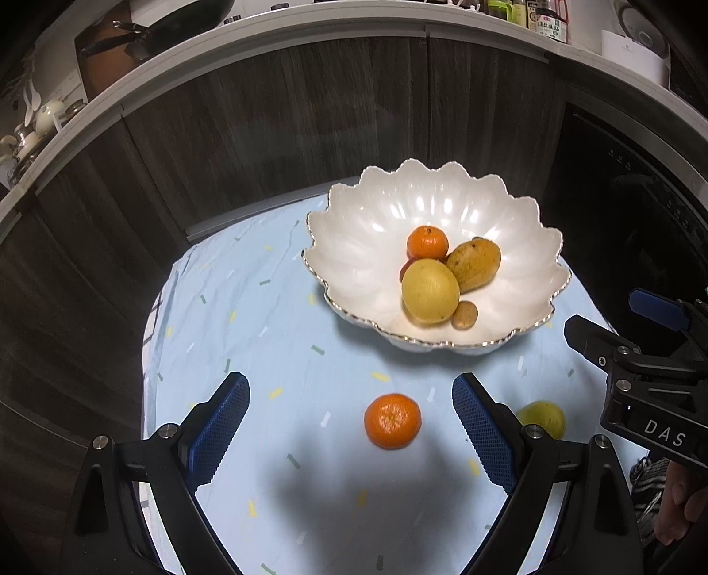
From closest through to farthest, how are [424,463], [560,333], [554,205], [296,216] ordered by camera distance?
[424,463], [560,333], [296,216], [554,205]

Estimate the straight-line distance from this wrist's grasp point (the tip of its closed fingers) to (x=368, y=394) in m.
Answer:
0.114

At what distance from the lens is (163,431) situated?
6.5cm

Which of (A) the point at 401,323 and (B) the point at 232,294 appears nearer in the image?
(A) the point at 401,323

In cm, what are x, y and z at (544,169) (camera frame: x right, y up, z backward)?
(56.0, 38.0, -57.1)

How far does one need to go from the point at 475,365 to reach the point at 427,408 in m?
0.062

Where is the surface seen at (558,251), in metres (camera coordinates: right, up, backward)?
(0.221, 0.052, -0.225)

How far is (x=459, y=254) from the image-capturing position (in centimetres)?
25.5

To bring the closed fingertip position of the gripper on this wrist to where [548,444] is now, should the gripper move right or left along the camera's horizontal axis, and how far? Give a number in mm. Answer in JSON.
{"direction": "right", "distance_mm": 60}

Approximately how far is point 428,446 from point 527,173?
2.579 ft

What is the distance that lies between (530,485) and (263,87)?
0.551 metres

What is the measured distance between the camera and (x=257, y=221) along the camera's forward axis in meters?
0.404

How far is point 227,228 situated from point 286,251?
0.463 feet

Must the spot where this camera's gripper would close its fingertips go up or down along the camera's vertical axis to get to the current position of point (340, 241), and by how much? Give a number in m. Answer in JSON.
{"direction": "up", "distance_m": 0.103}

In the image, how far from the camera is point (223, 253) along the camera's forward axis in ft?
1.205

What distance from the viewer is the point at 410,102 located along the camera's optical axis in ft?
1.401

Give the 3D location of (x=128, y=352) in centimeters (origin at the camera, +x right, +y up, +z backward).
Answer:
(-70.6, -16.6, -63.8)

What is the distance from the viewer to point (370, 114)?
1.434ft

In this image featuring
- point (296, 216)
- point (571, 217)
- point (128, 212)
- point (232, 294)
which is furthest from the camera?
point (571, 217)

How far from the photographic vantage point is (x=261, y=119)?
0.395 m

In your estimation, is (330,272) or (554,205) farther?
(554,205)

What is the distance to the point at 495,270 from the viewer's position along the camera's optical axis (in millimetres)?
261

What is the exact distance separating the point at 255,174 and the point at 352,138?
8.11 inches

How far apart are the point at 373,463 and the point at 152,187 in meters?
0.606

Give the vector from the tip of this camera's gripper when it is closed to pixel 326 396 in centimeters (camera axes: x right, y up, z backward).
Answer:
(-2.1, -5.2, -10.4)

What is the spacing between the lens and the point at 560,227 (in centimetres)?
60.7

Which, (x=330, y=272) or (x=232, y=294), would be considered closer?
(x=330, y=272)
